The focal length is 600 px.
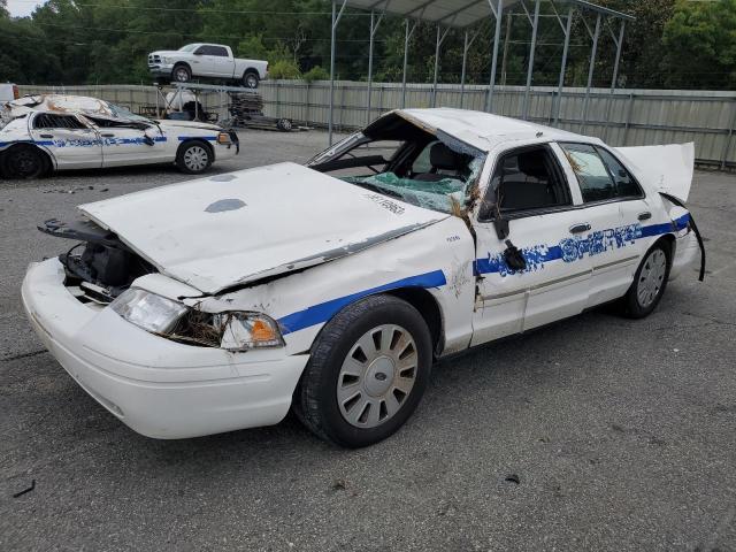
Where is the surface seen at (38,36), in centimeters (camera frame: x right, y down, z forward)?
(-4047, -2945, 7319)

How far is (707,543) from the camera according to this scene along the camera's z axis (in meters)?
2.44

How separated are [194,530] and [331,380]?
82 cm

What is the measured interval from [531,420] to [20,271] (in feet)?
15.6

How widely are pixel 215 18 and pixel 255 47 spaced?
590 inches

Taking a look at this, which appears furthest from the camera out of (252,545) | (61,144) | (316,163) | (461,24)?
(461,24)

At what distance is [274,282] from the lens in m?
2.59

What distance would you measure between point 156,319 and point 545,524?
1855 mm

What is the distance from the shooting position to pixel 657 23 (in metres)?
29.2

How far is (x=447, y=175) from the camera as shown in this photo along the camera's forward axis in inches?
153

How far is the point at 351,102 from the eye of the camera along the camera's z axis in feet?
86.6

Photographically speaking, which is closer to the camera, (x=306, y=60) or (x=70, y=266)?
(x=70, y=266)

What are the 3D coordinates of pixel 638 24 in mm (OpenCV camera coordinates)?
(13586, -12605, 29891)

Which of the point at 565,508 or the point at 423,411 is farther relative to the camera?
the point at 423,411

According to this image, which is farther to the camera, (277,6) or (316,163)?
(277,6)

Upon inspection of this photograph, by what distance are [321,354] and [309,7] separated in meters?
61.2

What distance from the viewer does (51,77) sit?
7456 cm

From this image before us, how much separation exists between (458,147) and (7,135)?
974 cm

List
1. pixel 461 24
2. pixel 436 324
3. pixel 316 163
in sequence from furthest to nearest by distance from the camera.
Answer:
pixel 461 24, pixel 316 163, pixel 436 324

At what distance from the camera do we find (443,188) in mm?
3672

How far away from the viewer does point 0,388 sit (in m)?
3.38

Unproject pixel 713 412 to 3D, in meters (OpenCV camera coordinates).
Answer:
(2.04, 0.80, 3.52)

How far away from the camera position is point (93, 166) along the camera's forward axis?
11.1 metres
